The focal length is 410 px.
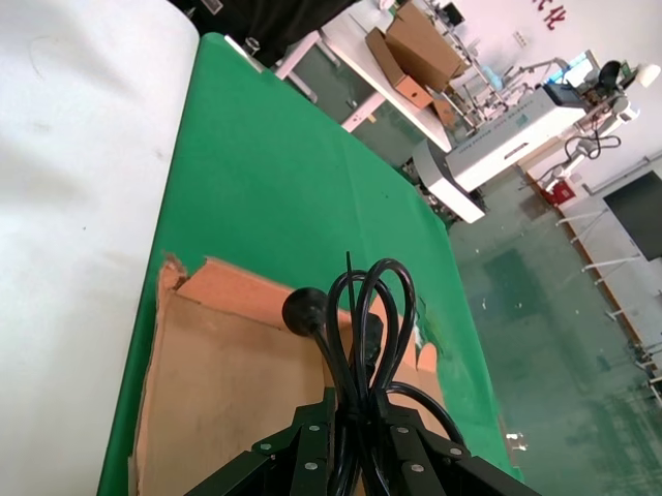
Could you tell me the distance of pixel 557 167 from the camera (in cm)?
276.4

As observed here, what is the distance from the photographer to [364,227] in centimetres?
65.0

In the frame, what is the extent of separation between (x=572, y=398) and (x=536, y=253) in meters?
2.12

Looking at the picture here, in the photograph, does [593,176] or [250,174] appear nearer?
[250,174]

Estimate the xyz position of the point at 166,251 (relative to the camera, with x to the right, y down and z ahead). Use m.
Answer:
(-0.146, 0.001, 0.353)

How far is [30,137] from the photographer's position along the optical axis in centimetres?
31.8

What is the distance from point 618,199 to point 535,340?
13.243 ft

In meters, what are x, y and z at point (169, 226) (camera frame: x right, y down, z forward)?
(-0.150, -0.022, 0.368)

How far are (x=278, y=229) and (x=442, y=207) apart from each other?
283.0 cm

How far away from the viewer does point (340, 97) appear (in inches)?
132.08

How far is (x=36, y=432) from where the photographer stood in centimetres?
22.7

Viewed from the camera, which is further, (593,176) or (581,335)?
(593,176)

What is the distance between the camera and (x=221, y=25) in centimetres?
72.3

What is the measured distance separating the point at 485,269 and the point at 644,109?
14.001ft

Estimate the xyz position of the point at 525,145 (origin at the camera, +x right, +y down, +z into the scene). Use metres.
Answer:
(1.288, -0.706, 2.692)

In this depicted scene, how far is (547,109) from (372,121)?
4.782 feet

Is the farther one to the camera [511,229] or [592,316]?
[592,316]

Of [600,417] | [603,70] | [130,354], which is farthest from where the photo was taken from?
[600,417]

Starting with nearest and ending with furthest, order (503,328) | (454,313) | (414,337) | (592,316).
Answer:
1. (414,337)
2. (454,313)
3. (503,328)
4. (592,316)

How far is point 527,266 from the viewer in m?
4.55

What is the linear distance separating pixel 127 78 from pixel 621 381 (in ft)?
19.32

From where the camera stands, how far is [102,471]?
0.24 metres

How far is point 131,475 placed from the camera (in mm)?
210
